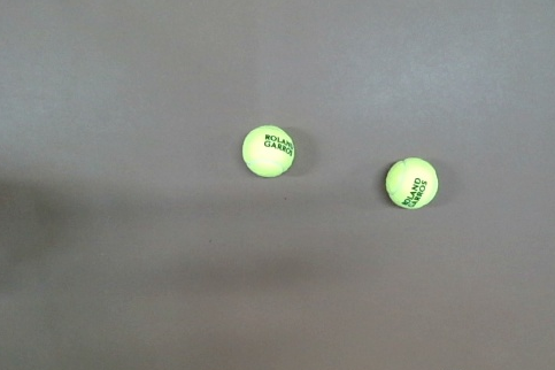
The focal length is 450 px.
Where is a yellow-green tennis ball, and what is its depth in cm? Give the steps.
Pixel: (267, 144)
Edge pixels: (268, 125), (268, 176)
Span in the image = 176 - 125 = 51 px
Physical span ≈ 6.5 cm
Depth = focal length · physical span / span in the image = 450 · 6.5 / 51 = 57.4 cm
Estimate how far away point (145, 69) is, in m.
0.61
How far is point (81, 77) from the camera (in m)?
0.61
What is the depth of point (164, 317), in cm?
67.9
